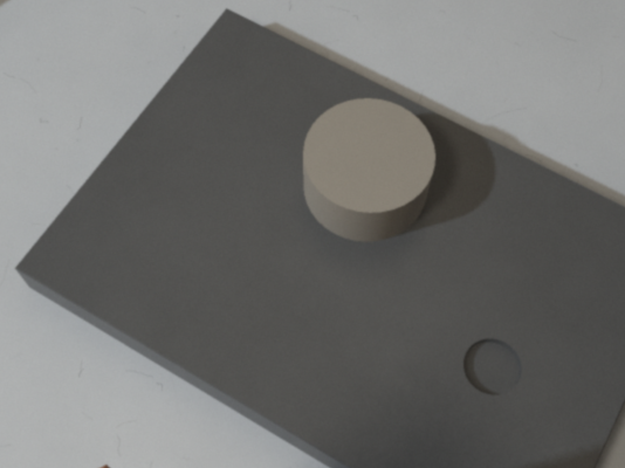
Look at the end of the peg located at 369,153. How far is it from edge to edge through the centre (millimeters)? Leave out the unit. 45
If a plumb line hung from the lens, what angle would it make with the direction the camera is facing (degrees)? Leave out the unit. 26
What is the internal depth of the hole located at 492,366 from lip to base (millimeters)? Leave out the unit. 4
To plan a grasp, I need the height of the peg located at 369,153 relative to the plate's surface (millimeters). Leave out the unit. 23
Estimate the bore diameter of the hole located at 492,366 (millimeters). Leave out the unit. 20
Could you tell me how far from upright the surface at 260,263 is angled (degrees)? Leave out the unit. 90
